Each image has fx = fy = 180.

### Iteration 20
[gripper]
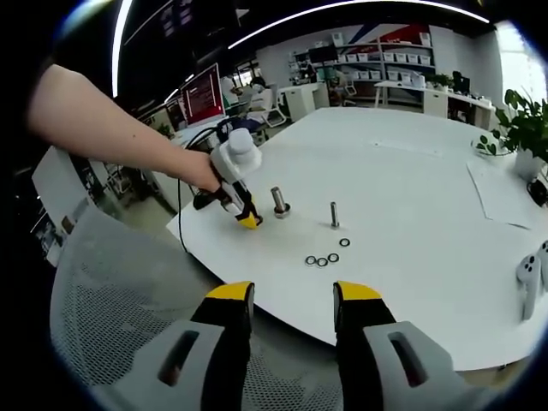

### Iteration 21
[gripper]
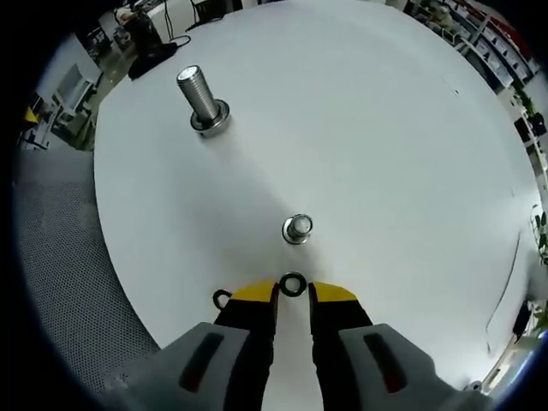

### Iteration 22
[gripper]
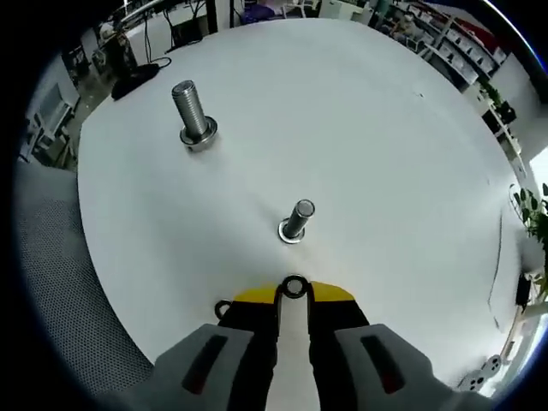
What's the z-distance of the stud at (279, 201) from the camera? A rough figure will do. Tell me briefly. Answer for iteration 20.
Roughly 37 centimetres from the viewpoint.

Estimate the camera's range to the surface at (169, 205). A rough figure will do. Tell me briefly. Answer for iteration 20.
236 centimetres, roughly.

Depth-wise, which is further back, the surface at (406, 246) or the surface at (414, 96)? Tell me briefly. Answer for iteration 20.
The surface at (414, 96) is the farther one.

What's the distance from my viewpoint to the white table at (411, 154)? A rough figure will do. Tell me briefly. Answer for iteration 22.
Maybe 18 centimetres.

